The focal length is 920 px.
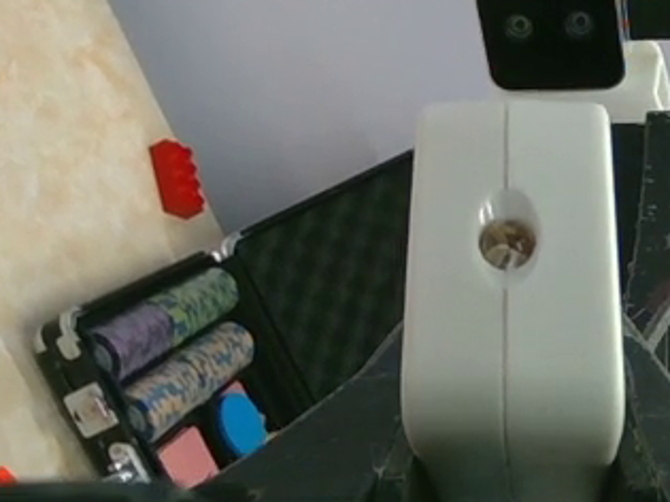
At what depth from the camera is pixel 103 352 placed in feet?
1.997

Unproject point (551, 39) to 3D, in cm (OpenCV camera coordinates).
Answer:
(6.3, -6.1, 25.8)

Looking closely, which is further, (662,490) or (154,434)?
(154,434)

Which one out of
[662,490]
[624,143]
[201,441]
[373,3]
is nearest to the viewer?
[662,490]

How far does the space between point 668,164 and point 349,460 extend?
6.43 inches

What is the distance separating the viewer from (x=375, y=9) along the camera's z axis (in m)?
0.877

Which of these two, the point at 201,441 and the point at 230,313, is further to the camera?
the point at 230,313

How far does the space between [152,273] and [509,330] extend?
0.632 m

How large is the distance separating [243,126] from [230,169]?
4.5cm

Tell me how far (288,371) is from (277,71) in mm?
301

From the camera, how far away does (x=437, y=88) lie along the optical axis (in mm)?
872

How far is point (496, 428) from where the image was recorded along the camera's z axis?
0.087m

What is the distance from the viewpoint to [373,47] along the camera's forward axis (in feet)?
2.904

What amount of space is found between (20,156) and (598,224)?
25.66 inches

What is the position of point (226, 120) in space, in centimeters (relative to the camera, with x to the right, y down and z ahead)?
(-10.3, -13.1, 94.8)

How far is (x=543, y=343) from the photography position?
86 mm

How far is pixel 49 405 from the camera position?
2.015ft

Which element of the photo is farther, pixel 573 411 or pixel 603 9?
pixel 603 9

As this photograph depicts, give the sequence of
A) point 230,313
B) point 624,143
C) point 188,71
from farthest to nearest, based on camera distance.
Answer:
point 188,71, point 230,313, point 624,143

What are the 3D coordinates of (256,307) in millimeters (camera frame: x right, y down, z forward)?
(-61, 46, 797)

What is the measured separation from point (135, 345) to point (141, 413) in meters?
0.045

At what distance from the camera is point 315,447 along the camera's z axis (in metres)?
0.090

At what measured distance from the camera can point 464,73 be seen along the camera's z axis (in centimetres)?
86.0
